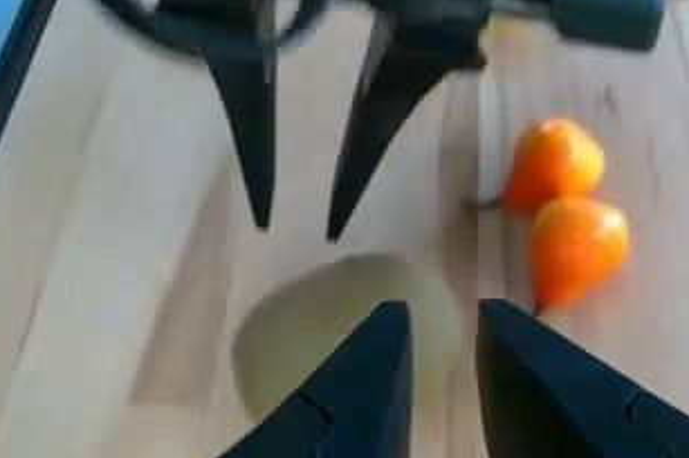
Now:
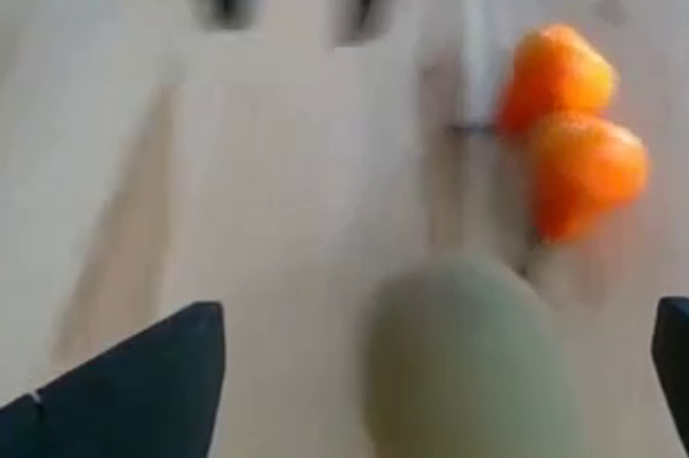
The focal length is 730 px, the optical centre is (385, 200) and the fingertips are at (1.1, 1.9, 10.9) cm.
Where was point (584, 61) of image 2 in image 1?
[577, 152]
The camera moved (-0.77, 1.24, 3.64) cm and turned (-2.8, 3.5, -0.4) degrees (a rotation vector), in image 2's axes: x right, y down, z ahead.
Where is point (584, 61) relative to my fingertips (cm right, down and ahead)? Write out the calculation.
Match in image 1: (577, 152)
Lens distortion: small
Without the rotation = (577, 152) rotated by (2.8, -3.5, 0.4) degrees = (531, 118)
Parallax in y = 118 - 61 = 57 px
Pixels from centre = 118 - 200 = -82 px
Depth = (focal length * move down - pixels from centre * move ahead) / parallax = (730 * 1.24 - (-82) * 3.64) / 57 = (905.2 - (-298.48)) / 57 = 1203.68 / 57 = 21.1 cm
Right of the camera = (x - centre x) * depth / focal length = (584 - 385) * 21.1 / 730 = 5.8 cm
Down from the camera = (y - centre y) * depth / focal length = (61 - 200) * 21.1 / 730 = -4.0 cm
Offset = (right, down, depth) - fingertips = (5.8, -4.0, 21.1) - (1.1, 1.9, 10.9) = (4.7, -5.9, 10.2) cm
Between the fingers? no
